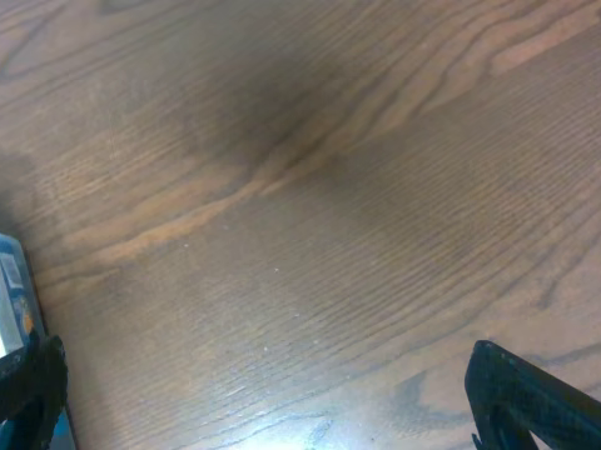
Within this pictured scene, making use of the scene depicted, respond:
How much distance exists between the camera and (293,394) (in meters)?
0.31

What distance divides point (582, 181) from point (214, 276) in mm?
301

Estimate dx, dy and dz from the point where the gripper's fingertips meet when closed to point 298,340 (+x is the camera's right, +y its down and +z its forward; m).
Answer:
(0.006, 0.057, 0.226)

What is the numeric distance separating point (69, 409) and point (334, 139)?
0.32 m

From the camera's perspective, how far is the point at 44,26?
394 millimetres

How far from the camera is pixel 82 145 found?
36.5 centimetres

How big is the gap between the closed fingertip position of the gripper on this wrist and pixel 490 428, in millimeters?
50

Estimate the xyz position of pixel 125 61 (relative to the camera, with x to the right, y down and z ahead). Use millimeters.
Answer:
(-170, -159, 380)

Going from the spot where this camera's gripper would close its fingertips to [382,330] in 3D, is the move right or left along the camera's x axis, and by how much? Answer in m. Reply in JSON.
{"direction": "right", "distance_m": 0.071}

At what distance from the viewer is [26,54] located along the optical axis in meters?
0.39

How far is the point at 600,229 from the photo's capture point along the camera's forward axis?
0.33m

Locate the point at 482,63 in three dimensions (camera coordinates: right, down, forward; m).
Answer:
(0.155, -0.139, 0.359)

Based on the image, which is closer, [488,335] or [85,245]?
[488,335]

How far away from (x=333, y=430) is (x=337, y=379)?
37 millimetres

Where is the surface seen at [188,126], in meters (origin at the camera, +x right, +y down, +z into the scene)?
(-0.102, -0.090, 0.362)

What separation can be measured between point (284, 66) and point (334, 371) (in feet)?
0.87

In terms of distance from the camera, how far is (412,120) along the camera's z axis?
0.35 meters

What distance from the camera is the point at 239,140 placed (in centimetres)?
35.7

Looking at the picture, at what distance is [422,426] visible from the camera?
30.4cm

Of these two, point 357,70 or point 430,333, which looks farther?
point 357,70

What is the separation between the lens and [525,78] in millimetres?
354

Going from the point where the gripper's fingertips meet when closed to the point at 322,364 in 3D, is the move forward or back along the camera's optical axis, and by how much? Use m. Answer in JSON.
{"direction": "forward", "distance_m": 0.221}

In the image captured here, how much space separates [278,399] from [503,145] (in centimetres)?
27.1

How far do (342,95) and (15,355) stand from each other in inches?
13.01

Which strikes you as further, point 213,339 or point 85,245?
point 85,245
